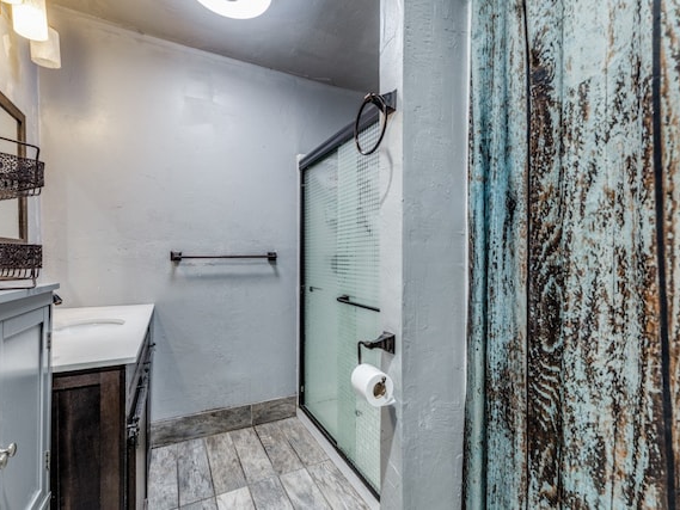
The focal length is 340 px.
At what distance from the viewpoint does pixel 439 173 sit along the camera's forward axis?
0.93m

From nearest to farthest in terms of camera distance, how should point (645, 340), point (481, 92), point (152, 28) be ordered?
point (645, 340)
point (481, 92)
point (152, 28)

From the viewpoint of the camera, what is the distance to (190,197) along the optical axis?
222cm

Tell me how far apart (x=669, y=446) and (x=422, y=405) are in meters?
0.50

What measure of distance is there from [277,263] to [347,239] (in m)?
0.79

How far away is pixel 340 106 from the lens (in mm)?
2658

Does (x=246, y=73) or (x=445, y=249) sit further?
(x=246, y=73)

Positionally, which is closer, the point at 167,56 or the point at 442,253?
the point at 442,253

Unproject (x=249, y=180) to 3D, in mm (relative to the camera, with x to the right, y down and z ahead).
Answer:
(-629, -515, 2371)

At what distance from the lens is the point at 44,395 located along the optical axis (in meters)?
0.92

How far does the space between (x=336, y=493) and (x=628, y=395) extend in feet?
5.03

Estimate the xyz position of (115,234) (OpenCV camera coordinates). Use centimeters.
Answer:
(-133, -12, 204)

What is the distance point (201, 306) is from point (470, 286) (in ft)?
6.08

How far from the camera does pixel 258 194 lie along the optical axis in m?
2.40

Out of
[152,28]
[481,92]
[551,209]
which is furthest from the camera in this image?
[152,28]

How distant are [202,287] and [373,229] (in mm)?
1295

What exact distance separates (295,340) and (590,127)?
2.21 metres

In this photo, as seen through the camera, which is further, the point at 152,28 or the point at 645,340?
the point at 152,28

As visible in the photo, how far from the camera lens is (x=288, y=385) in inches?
97.8

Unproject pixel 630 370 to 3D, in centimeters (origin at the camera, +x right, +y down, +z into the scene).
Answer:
(51, 20, 58)

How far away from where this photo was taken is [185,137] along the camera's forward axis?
220 centimetres

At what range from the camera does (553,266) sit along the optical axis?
71cm

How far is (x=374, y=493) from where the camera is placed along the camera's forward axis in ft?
5.21
